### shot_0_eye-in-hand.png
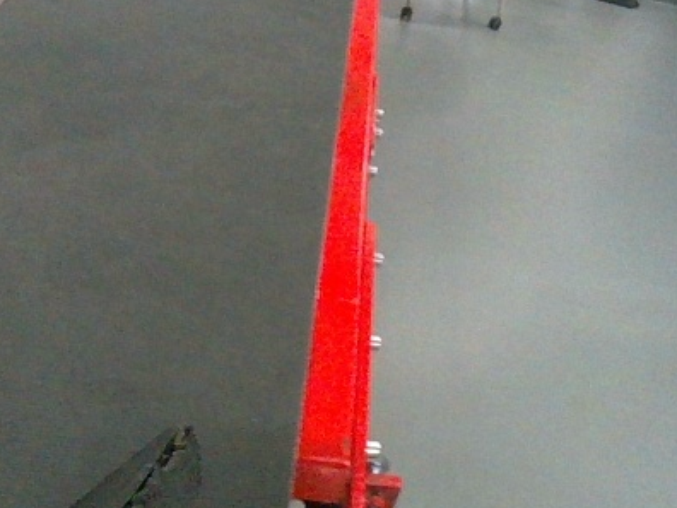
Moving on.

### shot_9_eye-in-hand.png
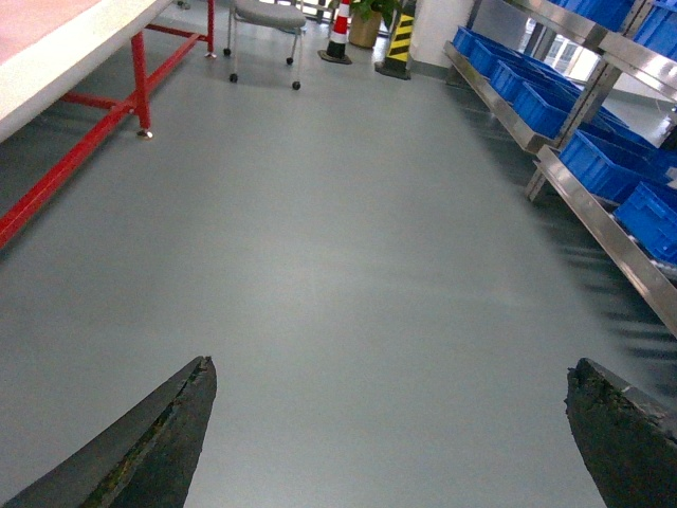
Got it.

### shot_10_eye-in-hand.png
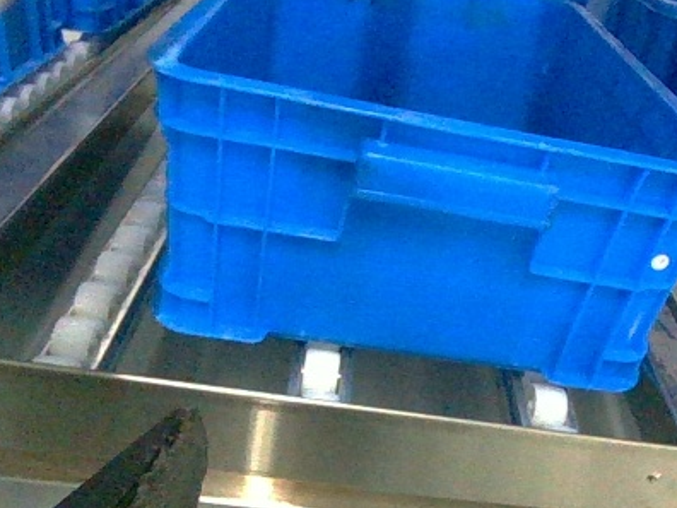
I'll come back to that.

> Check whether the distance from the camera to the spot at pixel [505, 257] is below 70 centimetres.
Yes.
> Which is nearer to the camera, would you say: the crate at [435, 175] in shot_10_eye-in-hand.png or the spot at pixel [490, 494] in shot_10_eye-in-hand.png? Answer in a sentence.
The crate at [435, 175] in shot_10_eye-in-hand.png is closer to the camera.
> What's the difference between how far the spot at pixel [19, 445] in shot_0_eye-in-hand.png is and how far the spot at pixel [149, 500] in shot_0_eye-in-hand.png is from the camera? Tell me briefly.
Around 26.3 centimetres, I think.
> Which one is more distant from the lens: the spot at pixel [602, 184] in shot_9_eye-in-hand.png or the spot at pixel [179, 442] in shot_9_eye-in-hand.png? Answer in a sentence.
I'd go with the spot at pixel [602, 184] in shot_9_eye-in-hand.png.
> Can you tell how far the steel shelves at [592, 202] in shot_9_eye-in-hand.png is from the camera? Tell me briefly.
183.8 centimetres.
